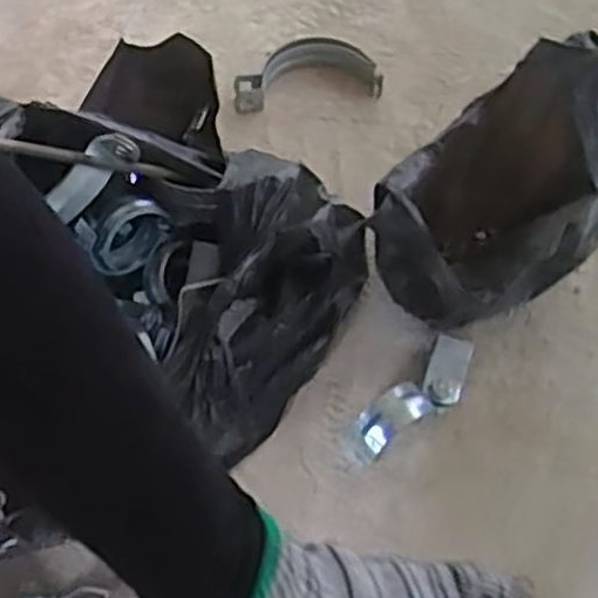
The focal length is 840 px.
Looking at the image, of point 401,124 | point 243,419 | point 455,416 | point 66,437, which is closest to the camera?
point 66,437

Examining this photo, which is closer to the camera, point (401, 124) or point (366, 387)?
point (366, 387)

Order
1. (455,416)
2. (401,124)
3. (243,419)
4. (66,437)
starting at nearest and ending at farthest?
(66,437) → (243,419) → (455,416) → (401,124)

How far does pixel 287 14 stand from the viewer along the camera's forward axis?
0.776 meters

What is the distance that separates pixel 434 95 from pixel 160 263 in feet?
0.966

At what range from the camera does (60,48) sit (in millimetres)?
751

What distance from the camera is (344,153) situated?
2.231ft

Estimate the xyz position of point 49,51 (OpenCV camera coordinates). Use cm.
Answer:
(-23.4, -23.3, 75.5)

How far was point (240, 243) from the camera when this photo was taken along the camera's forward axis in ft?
1.750

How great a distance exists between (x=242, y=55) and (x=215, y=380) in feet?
1.160

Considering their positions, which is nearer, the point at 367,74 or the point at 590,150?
the point at 590,150

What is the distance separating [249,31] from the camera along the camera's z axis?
75.8cm

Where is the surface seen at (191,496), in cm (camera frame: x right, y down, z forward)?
(-4.0, 7.3, 31.9)

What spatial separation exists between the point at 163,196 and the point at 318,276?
116mm

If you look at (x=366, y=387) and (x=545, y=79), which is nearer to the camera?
(x=545, y=79)

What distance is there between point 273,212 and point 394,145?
0.609 ft

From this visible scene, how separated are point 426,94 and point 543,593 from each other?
1.299ft

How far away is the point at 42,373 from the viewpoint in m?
0.304

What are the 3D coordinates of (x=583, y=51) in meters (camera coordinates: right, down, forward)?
(0.163, -0.143, 0.493)

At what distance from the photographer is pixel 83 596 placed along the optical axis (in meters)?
0.488

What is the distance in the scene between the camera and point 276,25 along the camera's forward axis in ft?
2.520

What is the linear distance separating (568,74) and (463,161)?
9.8 centimetres

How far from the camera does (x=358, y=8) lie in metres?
0.783
